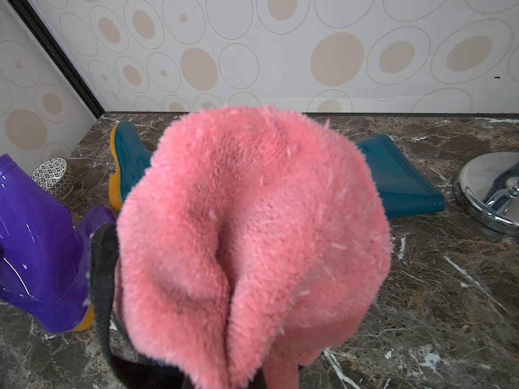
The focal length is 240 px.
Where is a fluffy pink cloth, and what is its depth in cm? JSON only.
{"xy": [252, 226], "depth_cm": 7.4}
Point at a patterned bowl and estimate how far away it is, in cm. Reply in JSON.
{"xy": [52, 176], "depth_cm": 61.6}
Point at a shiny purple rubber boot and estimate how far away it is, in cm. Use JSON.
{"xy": [3, 210], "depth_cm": 31.9}
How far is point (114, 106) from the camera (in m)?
0.835
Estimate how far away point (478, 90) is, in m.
0.470
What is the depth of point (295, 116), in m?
0.080
